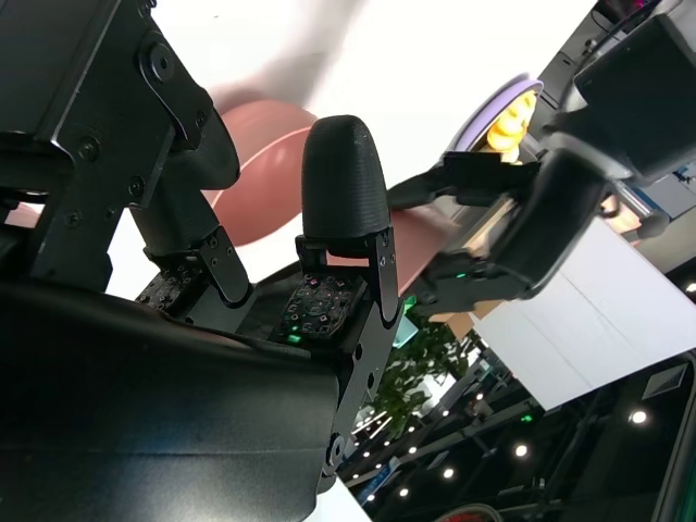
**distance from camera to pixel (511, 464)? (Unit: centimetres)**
423.3 centimetres.

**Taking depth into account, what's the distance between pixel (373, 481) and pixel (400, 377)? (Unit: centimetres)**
152.5 centimetres.

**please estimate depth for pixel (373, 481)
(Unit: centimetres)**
464.6 centimetres.

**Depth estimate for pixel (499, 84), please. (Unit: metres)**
0.665 metres.

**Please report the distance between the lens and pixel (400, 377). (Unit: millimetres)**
3922 millimetres.

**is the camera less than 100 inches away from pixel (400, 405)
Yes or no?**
No.

